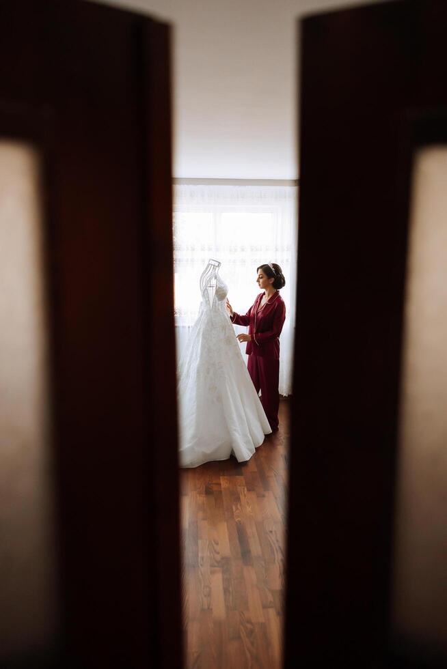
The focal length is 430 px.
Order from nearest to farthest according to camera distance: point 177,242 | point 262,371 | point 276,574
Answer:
point 276,574
point 262,371
point 177,242

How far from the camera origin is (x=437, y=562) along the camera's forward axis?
3.14 ft

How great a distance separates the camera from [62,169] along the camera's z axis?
793 millimetres

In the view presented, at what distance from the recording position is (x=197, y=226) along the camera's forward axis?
16.7 feet

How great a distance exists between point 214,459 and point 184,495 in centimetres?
57

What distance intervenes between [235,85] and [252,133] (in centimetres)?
86

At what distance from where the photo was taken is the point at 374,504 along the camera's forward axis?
3.09ft

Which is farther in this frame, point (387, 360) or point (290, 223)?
point (290, 223)

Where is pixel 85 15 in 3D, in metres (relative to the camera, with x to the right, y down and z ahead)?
(-0.25, -0.57, 0.77)

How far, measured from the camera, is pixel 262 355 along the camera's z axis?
4023 millimetres

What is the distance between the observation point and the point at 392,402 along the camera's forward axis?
35.2 inches

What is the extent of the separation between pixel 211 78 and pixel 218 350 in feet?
6.20

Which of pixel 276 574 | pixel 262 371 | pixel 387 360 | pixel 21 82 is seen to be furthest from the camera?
pixel 262 371

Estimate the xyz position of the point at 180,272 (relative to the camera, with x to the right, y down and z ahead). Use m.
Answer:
(-0.52, -0.74, 5.14)

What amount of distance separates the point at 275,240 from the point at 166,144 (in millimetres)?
4413

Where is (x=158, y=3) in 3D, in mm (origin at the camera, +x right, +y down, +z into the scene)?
(-238, -1208, 1565)

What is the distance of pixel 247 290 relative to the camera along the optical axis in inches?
204

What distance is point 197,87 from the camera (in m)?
2.33

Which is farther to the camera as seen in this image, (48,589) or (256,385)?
(256,385)

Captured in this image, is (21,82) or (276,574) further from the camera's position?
(276,574)

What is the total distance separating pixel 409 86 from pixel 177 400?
2.50 ft

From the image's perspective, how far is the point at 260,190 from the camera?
5055mm

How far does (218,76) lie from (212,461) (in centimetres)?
263
